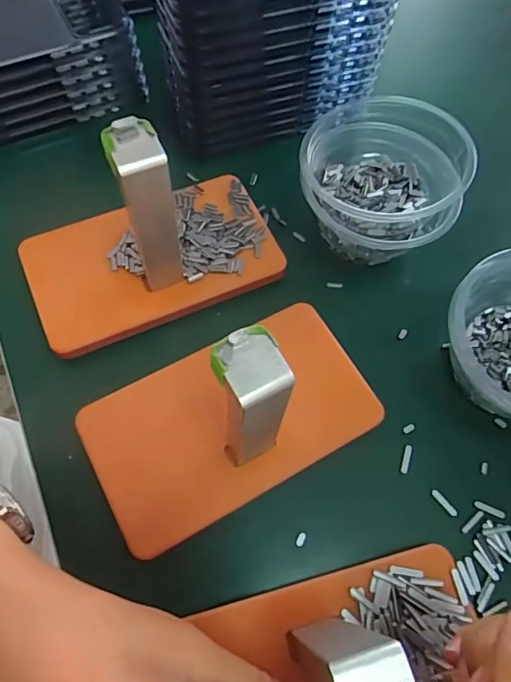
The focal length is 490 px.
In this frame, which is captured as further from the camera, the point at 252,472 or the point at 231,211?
the point at 231,211

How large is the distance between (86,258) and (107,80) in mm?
161

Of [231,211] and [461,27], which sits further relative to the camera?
[461,27]

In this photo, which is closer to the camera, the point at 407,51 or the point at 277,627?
the point at 277,627

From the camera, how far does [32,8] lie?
38.4 cm

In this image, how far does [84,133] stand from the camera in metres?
0.424

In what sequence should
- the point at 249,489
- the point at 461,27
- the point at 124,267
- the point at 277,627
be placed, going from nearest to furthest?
the point at 277,627, the point at 249,489, the point at 124,267, the point at 461,27

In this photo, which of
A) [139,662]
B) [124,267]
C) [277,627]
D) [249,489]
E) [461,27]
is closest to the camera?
[139,662]

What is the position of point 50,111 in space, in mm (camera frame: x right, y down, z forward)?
(-166, -186, 402)

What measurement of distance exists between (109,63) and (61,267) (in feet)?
0.572

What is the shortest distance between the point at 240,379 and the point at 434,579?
17.3cm

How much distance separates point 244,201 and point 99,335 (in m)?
0.149

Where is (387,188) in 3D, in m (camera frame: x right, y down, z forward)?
(0.097, -0.112, 0.364)

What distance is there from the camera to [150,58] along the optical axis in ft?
1.669

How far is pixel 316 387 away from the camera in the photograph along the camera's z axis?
31.5 centimetres

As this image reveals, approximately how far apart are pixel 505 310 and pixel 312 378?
5.47 inches

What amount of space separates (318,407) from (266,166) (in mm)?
209

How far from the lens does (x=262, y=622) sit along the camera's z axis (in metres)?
0.262

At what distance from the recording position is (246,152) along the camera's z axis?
0.408 meters

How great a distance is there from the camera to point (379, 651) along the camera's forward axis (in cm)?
16.5

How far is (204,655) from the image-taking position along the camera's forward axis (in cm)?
18.9

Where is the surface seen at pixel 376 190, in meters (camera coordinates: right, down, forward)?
(0.088, -0.110, 0.360)

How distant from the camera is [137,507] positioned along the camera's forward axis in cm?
27.6
